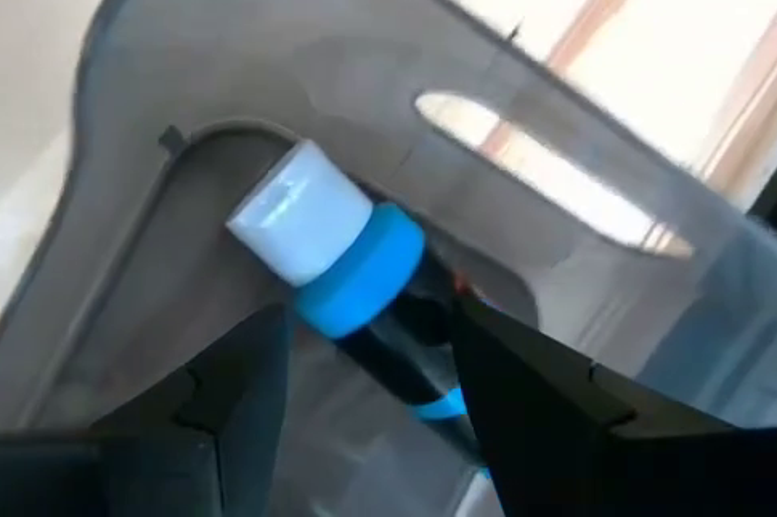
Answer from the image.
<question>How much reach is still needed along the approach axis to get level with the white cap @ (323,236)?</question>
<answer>~10 mm.</answer>
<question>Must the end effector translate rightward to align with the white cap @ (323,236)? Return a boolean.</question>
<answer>False</answer>
